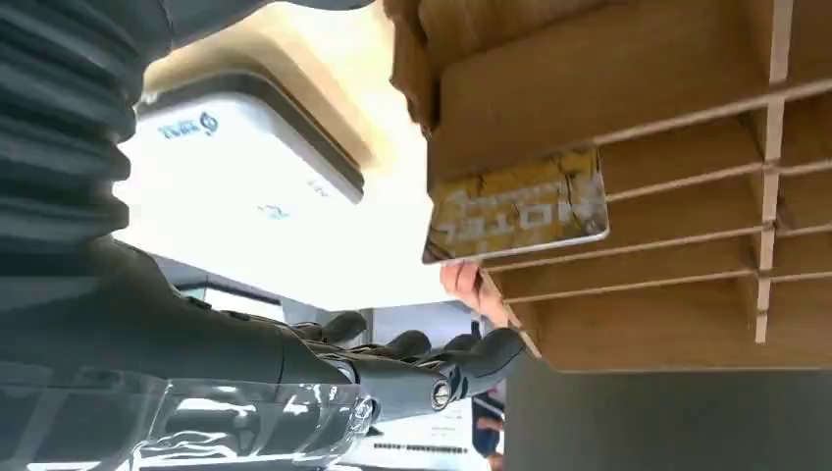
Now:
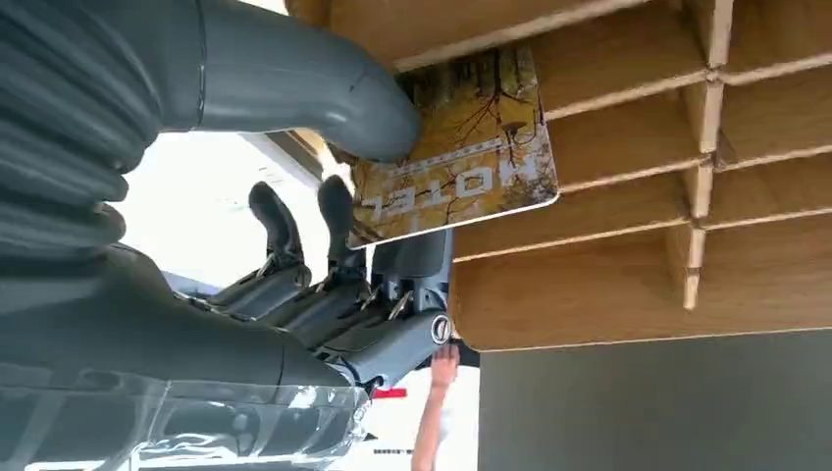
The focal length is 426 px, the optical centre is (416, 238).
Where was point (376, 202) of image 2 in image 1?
[449, 228]
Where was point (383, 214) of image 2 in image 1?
[455, 238]
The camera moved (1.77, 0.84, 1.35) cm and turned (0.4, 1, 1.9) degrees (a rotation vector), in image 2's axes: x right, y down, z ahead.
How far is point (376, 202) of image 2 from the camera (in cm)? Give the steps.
In image 1: (449, 228)
Lens distortion: small
Without the rotation = (449, 228) rotated by (-0.4, -1, -1.9) degrees = (441, 230)
Disparity in x = 441 − 376 = 65 px
Pixels from centre = 441 − 416 = 25 px
Depth = (focal length × move right − pixels from centre × move ahead) ÷ disparity = (426 × 1.77 − 25 × 1.35) ÷ 65 = (754.02 − 33.75) ÷ 65 = 720.27 ÷ 65 = 11.1 cm
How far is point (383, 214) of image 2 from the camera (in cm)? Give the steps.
In image 1: (455, 238)
Lens distortion: small
Without the rotation = (455, 238) rotated by (-0.4, -1, -1.9) degrees = (448, 240)
Disparity in x = 448 − 383 = 65 px
Pixels from centre = 448 − 416 = 32 px
Depth = (focal length × move right − pixels from centre × move ahead) ÷ disparity = (426 × 1.77 − 32 × 1.35) ÷ 65 = (754.02 − 43.2) ÷ 65 = 710.82 ÷ 65 = 10.9 cm
